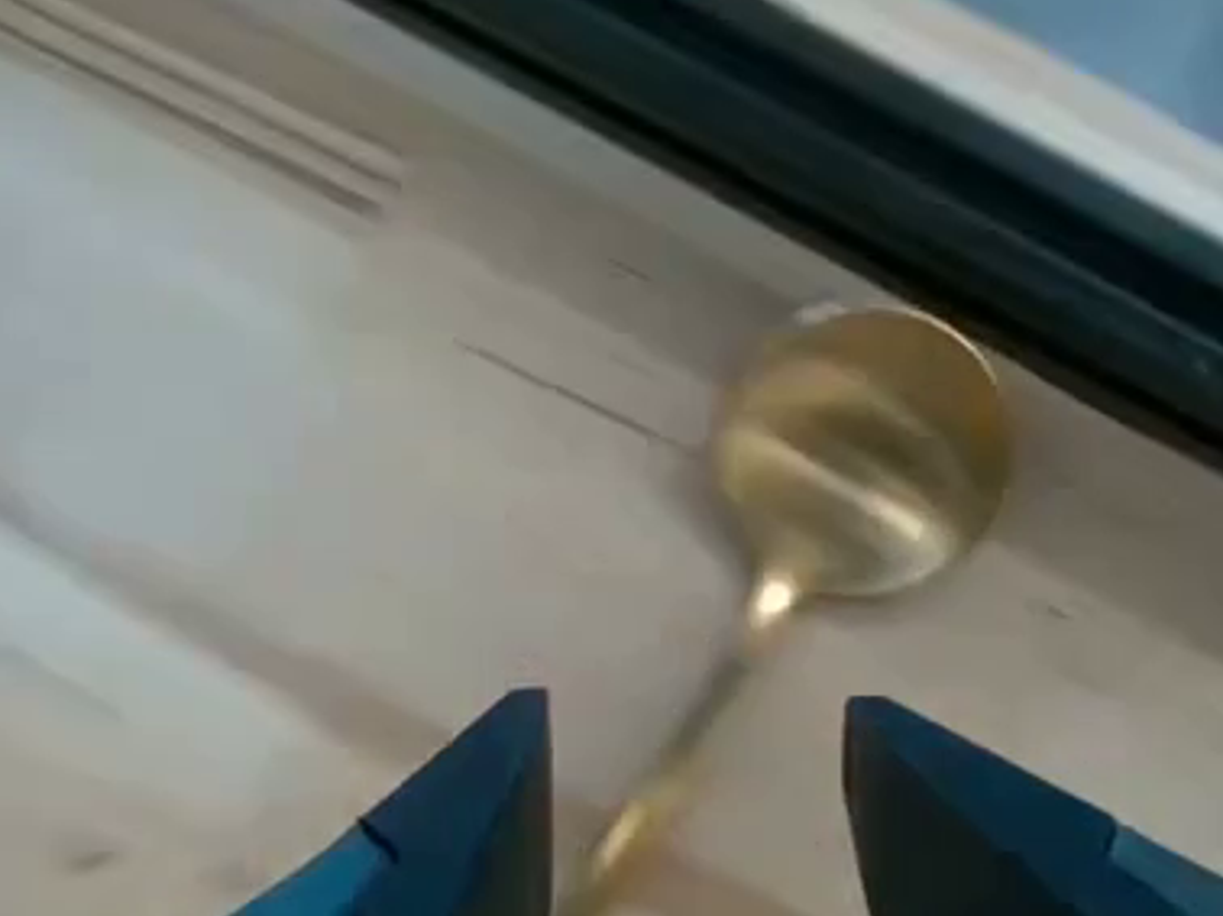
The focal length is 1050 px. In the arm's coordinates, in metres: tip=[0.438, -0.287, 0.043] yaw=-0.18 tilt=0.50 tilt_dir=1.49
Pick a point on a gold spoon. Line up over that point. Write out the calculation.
Gold spoon: at (859, 458)
Spot straight below the gripper: (719, 723)
Offset right in the image ~ 0.019 m
Offset up in the image ~ 0.035 m
Image right, in the arm's axes = (cos(yaw), sin(yaw)) = (cos(-0.18), sin(-0.18)) = (0.984, -0.179)
Image up, in the arm's axes = (-sin(yaw), cos(yaw)) = (0.179, 0.984)
Move = offset right * image right + offset up * image up = 0.019 * (0.984, -0.179) + 0.035 * (0.179, 0.984) = (0.025, 0.031) m
Target = tip + move = (0.438, -0.287) + (0.025, 0.031) = (0.463, -0.256) m
Length of the move = sqrt(0.025**2 + 0.031**2) = 0.040 m
Lined up to begin with (within 0.02 m)? 0.040 >= 0.02, so no
